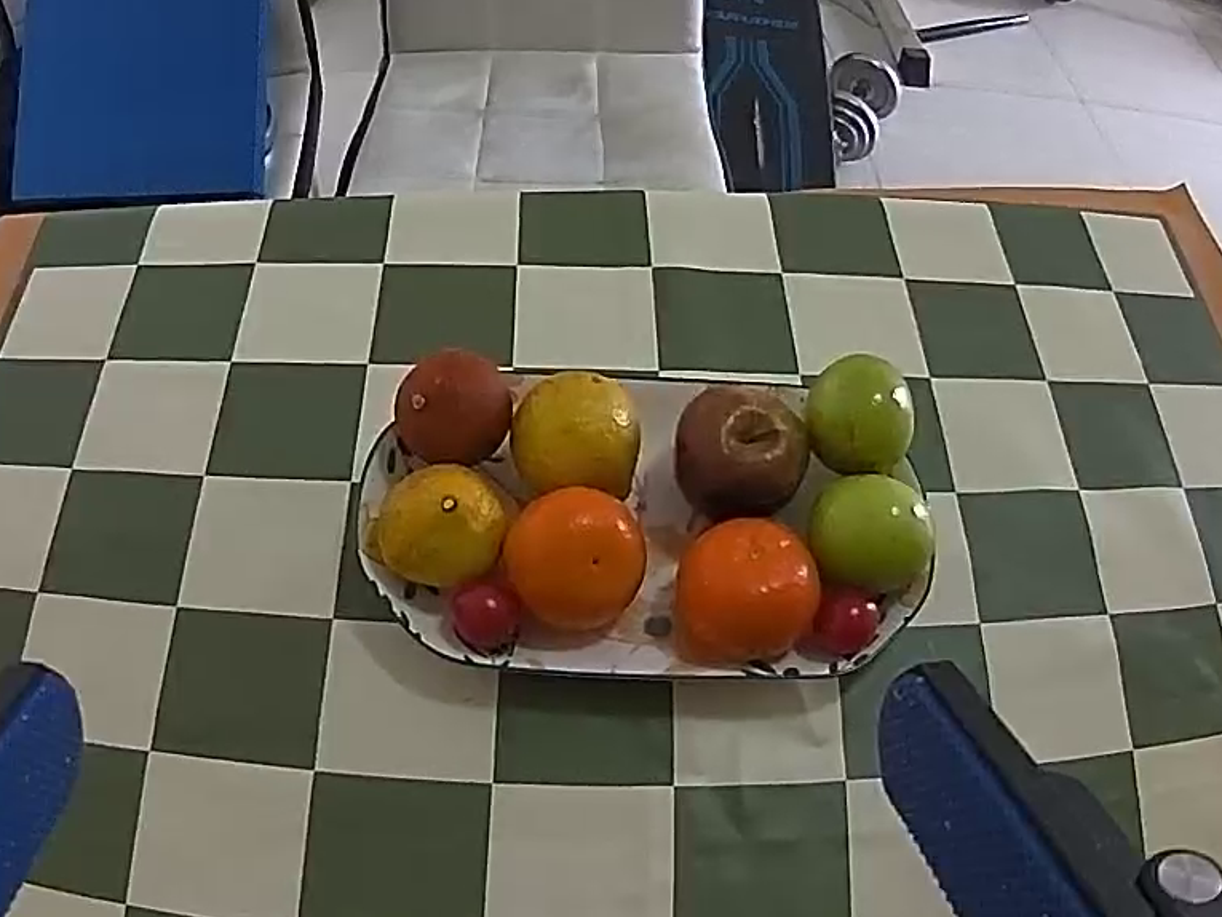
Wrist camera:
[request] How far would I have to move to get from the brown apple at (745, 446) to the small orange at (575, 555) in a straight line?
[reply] 0.093 m
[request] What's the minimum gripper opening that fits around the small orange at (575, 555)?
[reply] 0.061 m
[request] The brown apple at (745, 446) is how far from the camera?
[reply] 0.426 m
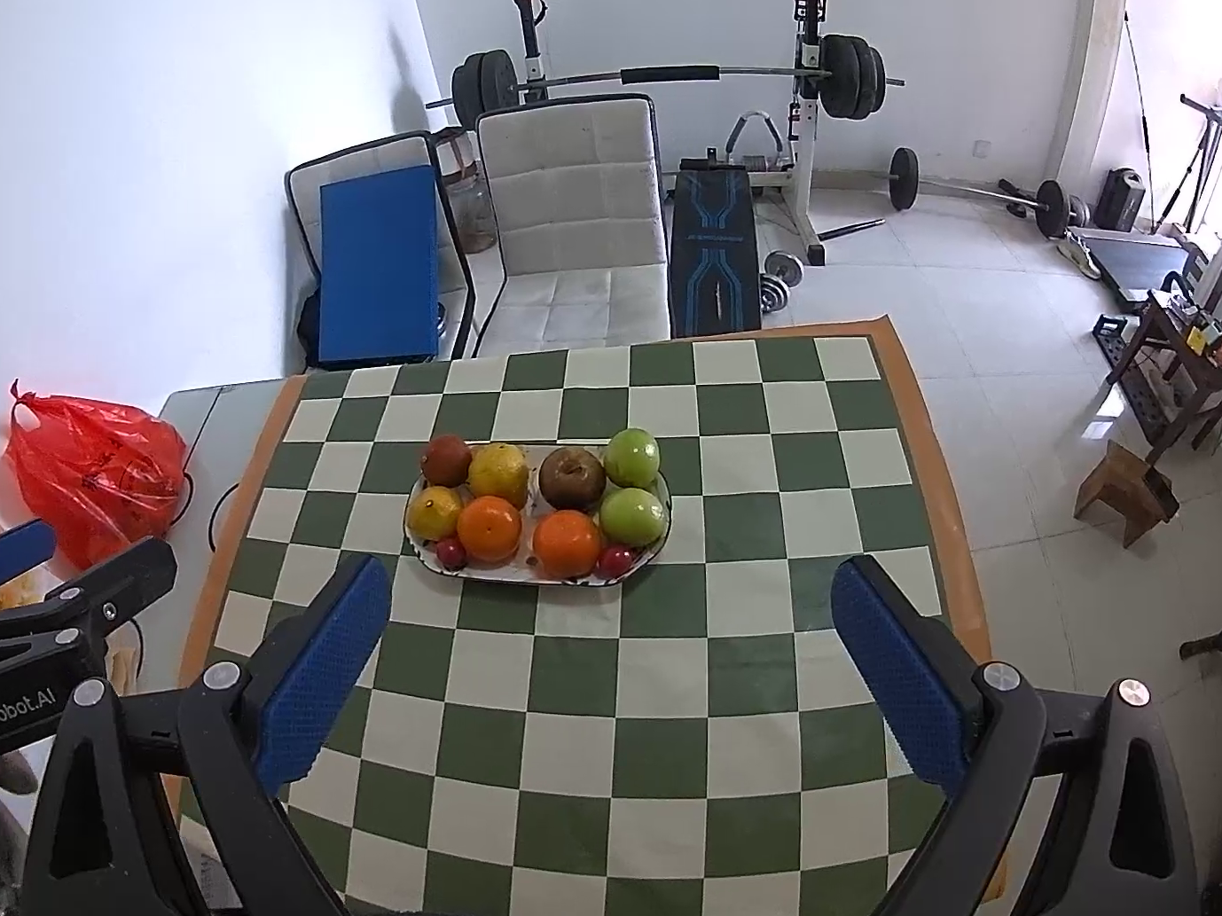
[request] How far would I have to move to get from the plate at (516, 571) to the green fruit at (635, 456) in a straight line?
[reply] 0.158 m
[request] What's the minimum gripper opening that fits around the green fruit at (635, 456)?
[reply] 0.052 m
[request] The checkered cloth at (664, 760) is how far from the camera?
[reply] 0.388 m
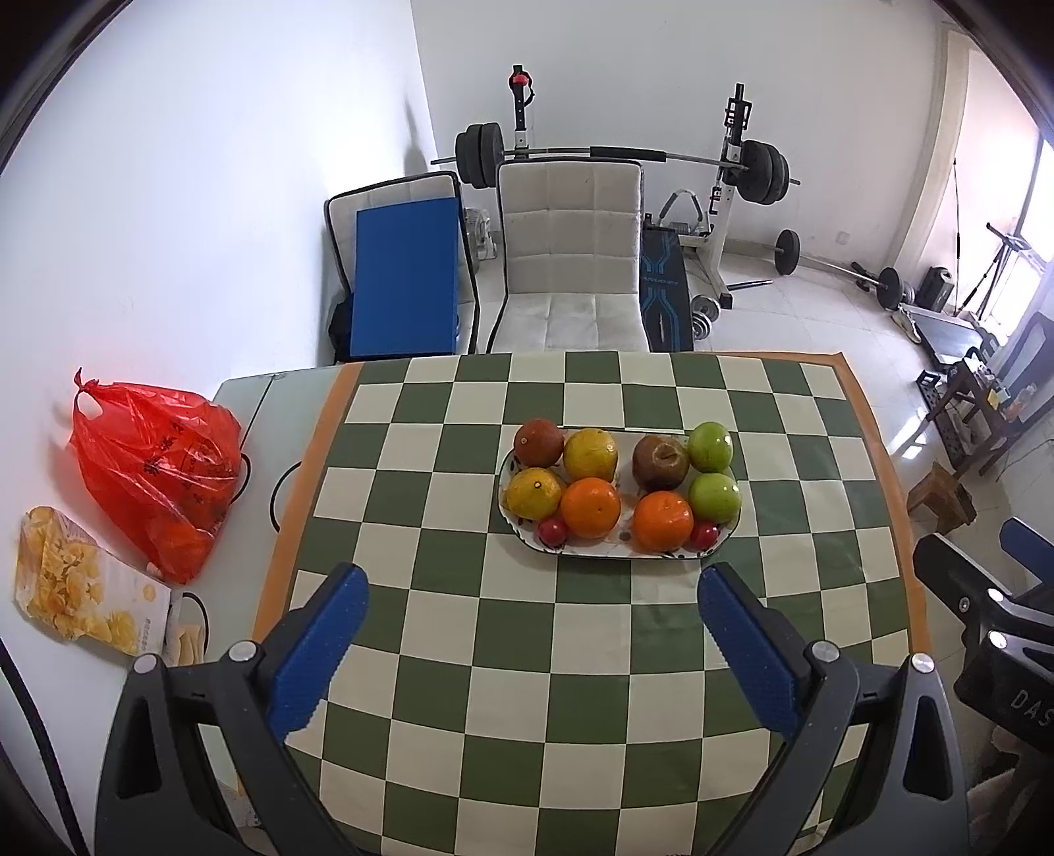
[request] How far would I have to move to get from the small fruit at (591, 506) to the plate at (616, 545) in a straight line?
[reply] 0.059 m
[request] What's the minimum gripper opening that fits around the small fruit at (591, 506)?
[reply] 0.062 m
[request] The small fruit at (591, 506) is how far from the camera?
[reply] 0.391 m
